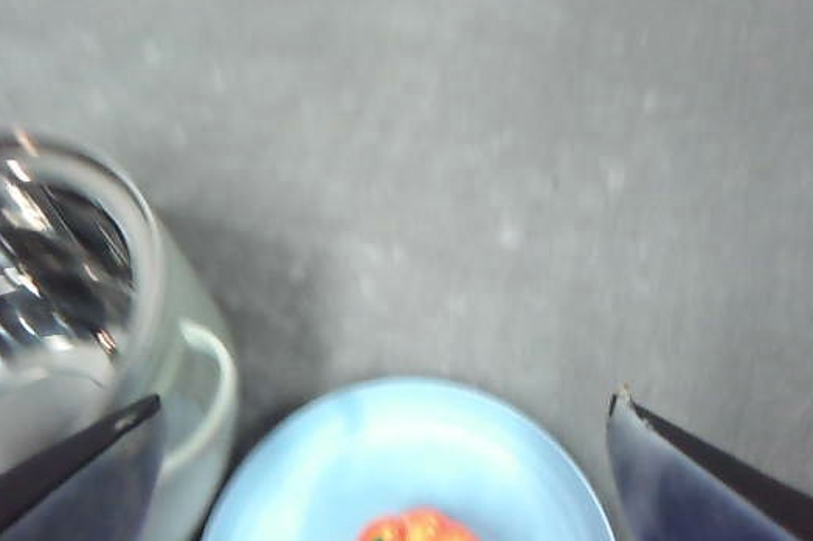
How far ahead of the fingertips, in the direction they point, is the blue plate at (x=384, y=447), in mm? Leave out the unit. 209
